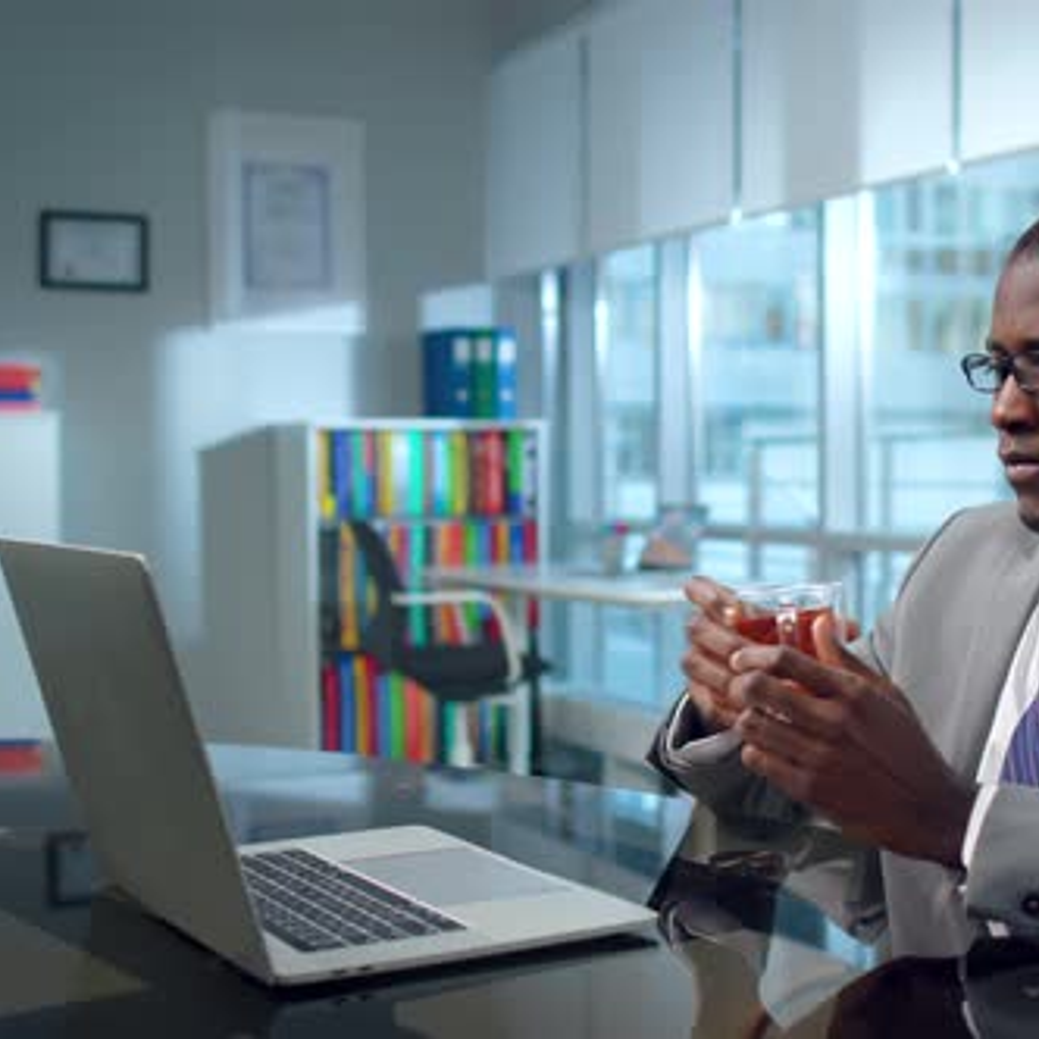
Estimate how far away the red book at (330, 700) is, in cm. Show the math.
Opposite edges: (331, 660), (331, 751)
Physical size ≈ 30.6 cm
Size in the image = 751 − 660 = 91 px
Focal length ≈ 1740 px
Depth = focal length × physical size / size in the image = 1740 × 30.6 / 91 = 585.1 cm
